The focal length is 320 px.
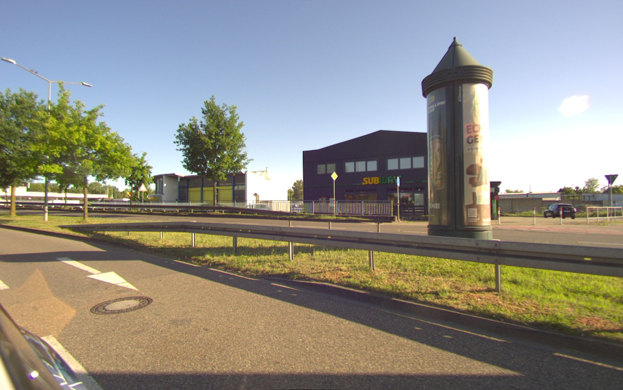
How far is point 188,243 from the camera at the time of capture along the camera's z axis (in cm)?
1000

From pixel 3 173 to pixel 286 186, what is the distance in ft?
116

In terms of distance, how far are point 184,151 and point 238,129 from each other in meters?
4.98

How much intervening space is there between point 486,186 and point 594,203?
275 ft

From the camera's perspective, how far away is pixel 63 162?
20557mm

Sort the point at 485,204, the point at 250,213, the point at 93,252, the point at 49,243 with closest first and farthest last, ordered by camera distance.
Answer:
the point at 485,204 < the point at 93,252 < the point at 49,243 < the point at 250,213

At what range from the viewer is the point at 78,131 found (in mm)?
17600

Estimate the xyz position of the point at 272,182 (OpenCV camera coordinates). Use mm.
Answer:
(-5437, -1727, 51200)

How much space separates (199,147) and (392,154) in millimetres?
17846

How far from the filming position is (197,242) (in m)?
10.5

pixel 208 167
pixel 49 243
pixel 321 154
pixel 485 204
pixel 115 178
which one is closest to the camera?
pixel 485 204

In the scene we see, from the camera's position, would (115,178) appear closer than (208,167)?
Yes

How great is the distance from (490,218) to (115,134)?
76.5 ft

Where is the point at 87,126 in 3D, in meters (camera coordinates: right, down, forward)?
(-12.87, -3.85, 19.03)

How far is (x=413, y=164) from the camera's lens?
30.4 meters

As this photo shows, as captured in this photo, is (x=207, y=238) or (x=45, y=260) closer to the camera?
(x=45, y=260)

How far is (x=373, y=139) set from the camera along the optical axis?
32.3 metres

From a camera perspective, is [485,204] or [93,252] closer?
[485,204]

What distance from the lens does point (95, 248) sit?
1042cm

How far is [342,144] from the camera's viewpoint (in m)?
33.9

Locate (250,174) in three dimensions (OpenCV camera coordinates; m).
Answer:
(-8.90, -2.98, 51.25)

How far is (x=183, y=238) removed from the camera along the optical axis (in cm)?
1205

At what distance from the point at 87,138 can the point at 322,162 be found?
71.7ft
